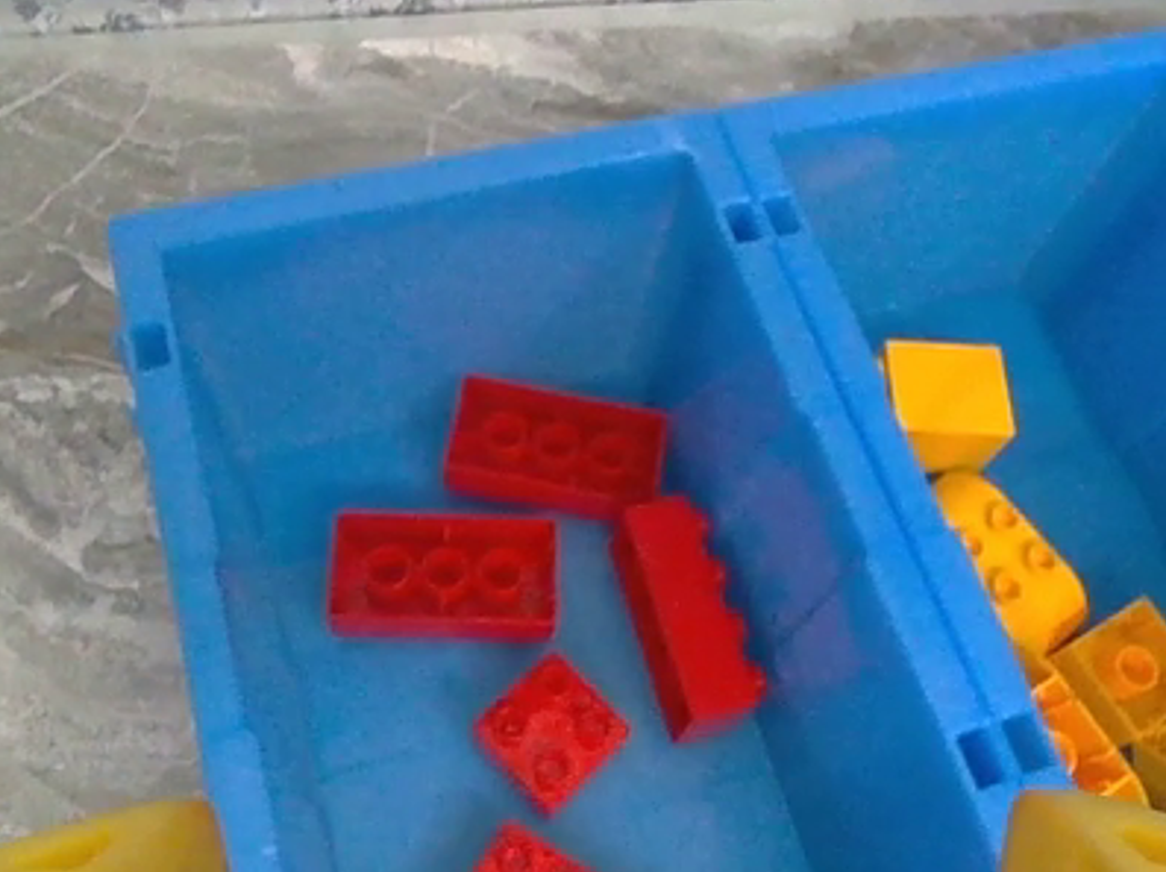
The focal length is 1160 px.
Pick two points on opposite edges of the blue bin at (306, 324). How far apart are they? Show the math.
Actual size ≈ 15.1 cm
Edges: (201, 730), (935, 596)
Size in the image = √((935 - 201)² + (730 - 596)²) = 746 px
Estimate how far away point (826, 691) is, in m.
0.283
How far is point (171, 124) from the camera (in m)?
0.417
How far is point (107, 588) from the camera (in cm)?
33.9
